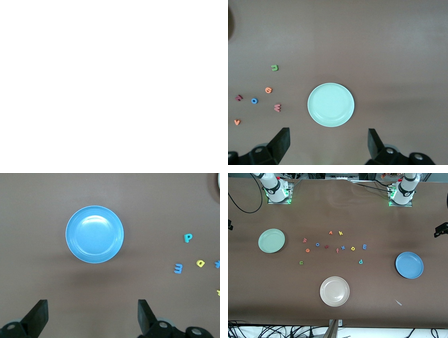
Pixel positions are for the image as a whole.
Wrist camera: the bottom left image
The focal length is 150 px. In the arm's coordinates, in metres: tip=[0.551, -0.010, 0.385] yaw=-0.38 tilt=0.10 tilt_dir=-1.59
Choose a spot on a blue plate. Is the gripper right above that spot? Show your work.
Blue plate: pixel (94, 234)
Spot straight below the gripper: (96, 243)
Gap right in the picture ≈ -0.003 m
Gap up in the picture ≈ 0.032 m
Picture right, in the arm's axes = (cos(yaw), sin(yaw)) = (cos(-0.38), sin(-0.38)) = (0.929, -0.371)
Picture up, in the arm's axes = (-sin(yaw), cos(yaw)) = (0.371, 0.929)
Move = gap right × picture right + gap up × picture up = -0.003 × (0.929, -0.371) + 0.032 × (0.371, 0.929) = (0.009, 0.031) m
Goal = tip + move = (0.551, -0.010) + (0.009, 0.031) = (0.560, 0.021) m
Length of the move = √(0.009² + 0.031²) = 0.032 m
Lined up (within 0.02 m)? 0.032 ≥ 0.02, so no
